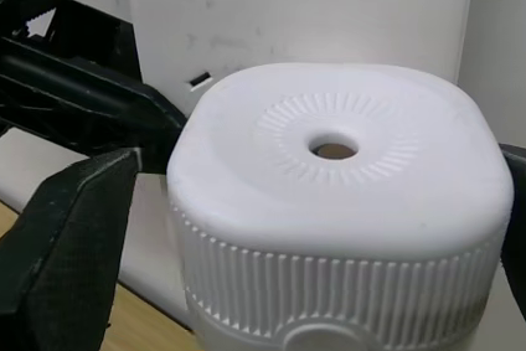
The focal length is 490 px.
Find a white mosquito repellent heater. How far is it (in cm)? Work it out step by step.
Position in the image: (338, 211)
Edge pixels: (174, 231), (502, 239)
Size in pixels = √((502 − 174)² + (239 − 231)²) = 328 px
Real size ≈ 5.2 cm
Depth = focal length × real size ÷ size in pixels = 490 × 5.2 ÷ 328 = 7.8 cm
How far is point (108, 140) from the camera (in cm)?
12.8
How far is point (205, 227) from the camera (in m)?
0.074
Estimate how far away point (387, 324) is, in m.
0.072
